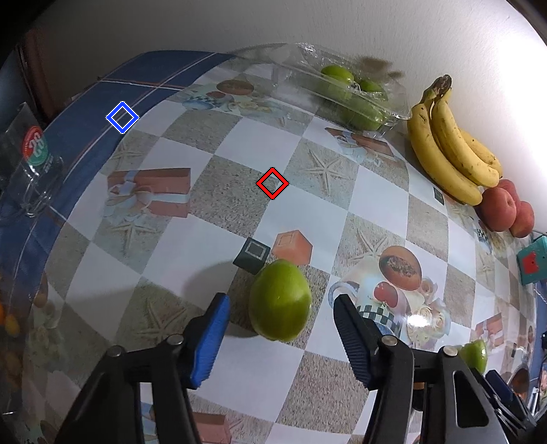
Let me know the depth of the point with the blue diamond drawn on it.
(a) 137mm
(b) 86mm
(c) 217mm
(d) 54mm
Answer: c
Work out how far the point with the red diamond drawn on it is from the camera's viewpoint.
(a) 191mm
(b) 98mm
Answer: a
